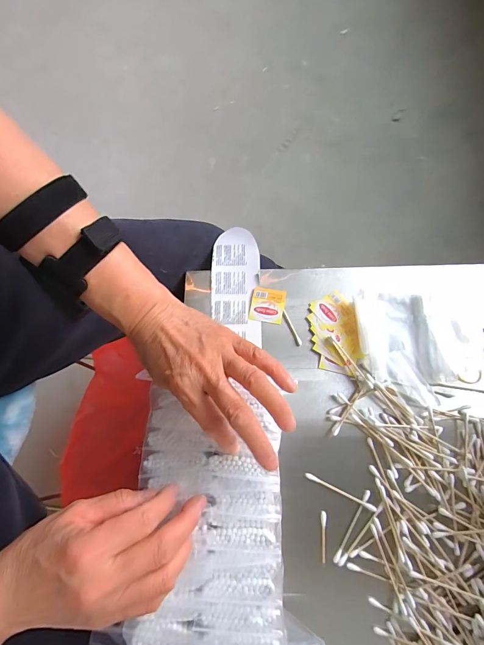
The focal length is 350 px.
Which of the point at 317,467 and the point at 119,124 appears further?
the point at 119,124

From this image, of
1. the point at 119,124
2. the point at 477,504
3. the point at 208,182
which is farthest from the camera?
the point at 119,124

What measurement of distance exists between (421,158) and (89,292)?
44.25 inches

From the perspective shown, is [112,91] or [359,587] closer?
[359,587]

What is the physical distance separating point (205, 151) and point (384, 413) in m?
1.088

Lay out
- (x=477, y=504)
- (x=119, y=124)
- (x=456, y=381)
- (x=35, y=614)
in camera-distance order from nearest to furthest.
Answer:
(x=35, y=614), (x=477, y=504), (x=456, y=381), (x=119, y=124)

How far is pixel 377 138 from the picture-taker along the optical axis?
1.081 m

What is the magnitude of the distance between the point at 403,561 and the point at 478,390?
19.3 centimetres

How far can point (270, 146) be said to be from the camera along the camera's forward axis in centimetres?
112.6

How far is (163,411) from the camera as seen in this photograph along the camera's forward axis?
31.8 cm

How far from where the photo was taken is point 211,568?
0.892 ft

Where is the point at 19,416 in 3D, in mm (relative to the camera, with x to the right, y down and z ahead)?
(-275, 115, 428)

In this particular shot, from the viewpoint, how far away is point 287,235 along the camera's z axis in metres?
1.011

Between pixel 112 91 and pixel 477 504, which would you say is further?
pixel 112 91

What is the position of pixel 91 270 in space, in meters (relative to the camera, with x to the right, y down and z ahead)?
(-0.114, -0.039, 0.263)

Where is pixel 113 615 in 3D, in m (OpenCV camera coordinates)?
(-0.084, 0.191, 0.227)

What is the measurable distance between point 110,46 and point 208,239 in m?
1.386

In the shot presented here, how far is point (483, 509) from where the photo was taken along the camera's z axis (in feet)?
1.108

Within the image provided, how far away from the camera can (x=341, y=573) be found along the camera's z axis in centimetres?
53.6

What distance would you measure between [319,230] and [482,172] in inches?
20.60

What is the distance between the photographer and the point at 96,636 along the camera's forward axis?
11.23 inches

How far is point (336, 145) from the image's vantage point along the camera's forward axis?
108.9 cm

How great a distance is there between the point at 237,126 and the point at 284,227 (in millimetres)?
471
